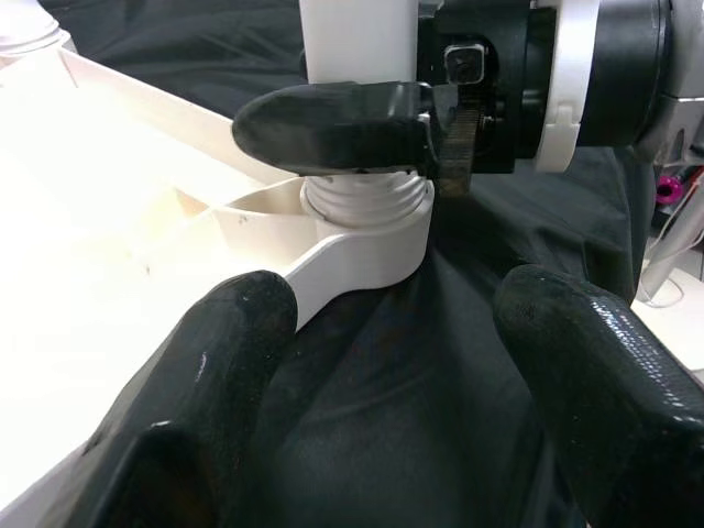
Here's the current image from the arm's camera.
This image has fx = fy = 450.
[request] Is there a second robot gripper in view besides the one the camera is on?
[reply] Yes, another gripper comes in from the upper right.
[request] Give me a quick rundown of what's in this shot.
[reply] Two dark fingers reach in from the bottom edge, over black cloth. Above them, a black and grey robot gripper sits beside a white post that fits into the rounded corner of a white plastic piece. The left side is washed out by bright light.
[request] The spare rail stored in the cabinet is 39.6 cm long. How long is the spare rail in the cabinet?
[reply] The spare rail is 39.6 cm long.
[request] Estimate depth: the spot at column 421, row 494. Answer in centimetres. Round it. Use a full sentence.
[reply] Looking through the camera, the spot at column 421, row 494 is about 13 cm away.
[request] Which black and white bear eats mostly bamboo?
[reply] The giant panda
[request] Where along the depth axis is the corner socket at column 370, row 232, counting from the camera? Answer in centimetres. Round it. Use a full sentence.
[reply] Along the camera's viewing axis, the corner socket at column 370, row 232 is 16 cm out.
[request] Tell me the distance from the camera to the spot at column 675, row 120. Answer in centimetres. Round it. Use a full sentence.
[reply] The estimated depth of the spot at column 675, row 120 from the camera is 12 cm.
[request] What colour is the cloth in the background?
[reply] Black
